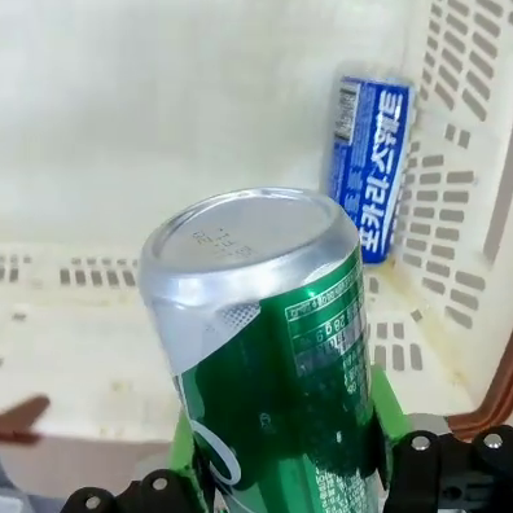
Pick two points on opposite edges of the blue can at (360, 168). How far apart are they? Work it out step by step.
Actual span ≈ 5.2 cm
Edges: (329, 164), (401, 175)
Apparent span = √((401 - 329)² + (175 - 164)²) = 73 px
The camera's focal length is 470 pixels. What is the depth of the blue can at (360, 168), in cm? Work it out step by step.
Depth = focal length · actual span / apparent span = 470 · 5.2 / 73 = 33.5 cm
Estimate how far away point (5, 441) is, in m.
0.184
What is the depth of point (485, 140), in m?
0.224
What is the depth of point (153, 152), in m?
0.329
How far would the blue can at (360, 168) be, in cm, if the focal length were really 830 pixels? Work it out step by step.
Depth = focal length · actual span / apparent span = 830 · 5.2 / 73 = 59.1 cm
